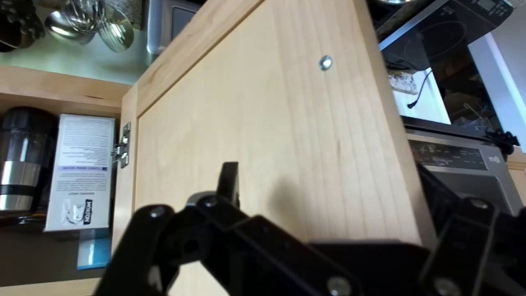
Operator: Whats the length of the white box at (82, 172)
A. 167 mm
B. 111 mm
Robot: A
